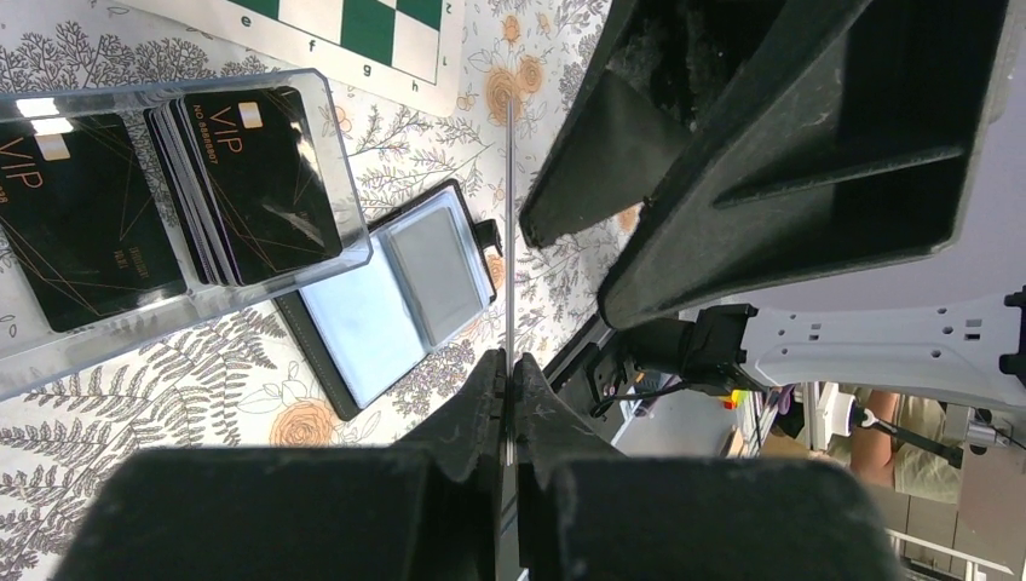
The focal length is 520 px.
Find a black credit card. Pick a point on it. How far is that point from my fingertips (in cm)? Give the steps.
Where the fingertips would meet: pixel (507, 361), depth ≈ 14.9 cm
Black credit card: pixel (80, 218), depth ≈ 22.1 cm
Forward = object depth − fingertip depth = 22.1 − 14.9 = 7.2 cm
Right of the fingertips ≈ -18.5 cm
Down from the fingertips ≈ -5.2 cm
Total distance = √(forward² + right² + down²) = √(7.2² + (-18.5)² + (-5.2)²) = 20.5 cm
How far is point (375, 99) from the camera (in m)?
0.331
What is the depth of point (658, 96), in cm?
15.4
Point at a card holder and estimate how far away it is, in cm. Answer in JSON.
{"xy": [379, 315], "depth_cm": 33.9}
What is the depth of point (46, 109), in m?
0.212
